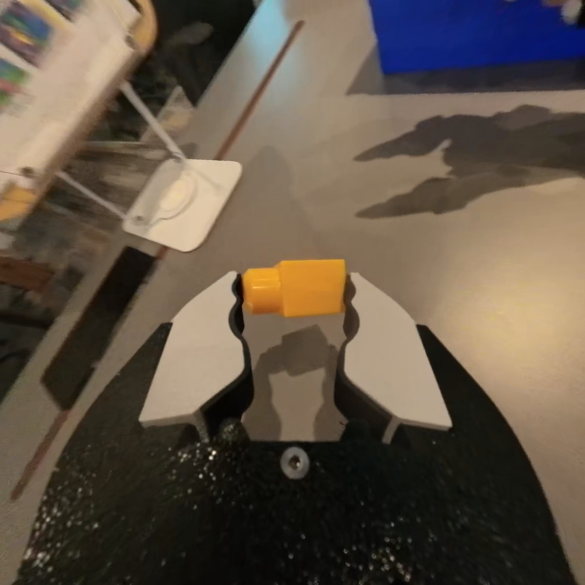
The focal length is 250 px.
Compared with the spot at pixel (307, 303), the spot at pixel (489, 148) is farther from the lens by 11.5 cm.
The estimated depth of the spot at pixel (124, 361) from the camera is 34.1 cm.
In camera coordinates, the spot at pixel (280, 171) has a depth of 35.8 cm.
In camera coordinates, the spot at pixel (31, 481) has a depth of 32.7 cm.
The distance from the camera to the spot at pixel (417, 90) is 31.1 cm.
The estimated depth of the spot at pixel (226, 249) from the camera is 34.3 cm.
